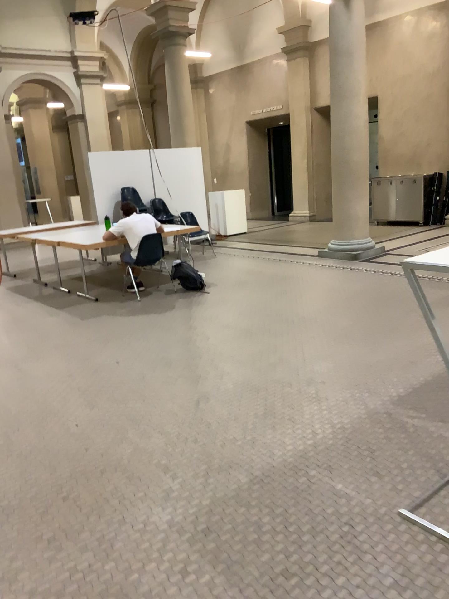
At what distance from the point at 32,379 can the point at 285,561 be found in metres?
2.66

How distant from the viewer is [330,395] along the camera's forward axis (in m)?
3.25

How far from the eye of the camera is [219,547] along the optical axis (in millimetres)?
2010

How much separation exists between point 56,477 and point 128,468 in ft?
1.22

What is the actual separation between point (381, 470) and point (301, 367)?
4.50 feet

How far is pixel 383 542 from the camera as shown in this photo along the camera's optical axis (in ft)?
6.41

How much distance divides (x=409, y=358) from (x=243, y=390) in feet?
4.29

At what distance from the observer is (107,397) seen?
3.45m

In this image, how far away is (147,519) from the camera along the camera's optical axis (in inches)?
86.6

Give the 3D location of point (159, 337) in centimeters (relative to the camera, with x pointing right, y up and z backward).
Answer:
(-61, -41, -467)

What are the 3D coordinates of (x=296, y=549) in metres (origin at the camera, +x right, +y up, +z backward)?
(0.29, -1.02, -1.97)

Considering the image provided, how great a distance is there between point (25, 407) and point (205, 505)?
5.70ft

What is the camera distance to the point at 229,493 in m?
2.33

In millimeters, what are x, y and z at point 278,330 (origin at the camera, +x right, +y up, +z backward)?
(511, -345, -4633)

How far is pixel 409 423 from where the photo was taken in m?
2.81

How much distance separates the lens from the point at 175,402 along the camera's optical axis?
331 centimetres

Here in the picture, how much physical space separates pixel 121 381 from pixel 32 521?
1531 millimetres

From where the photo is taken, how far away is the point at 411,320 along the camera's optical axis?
15.1 ft
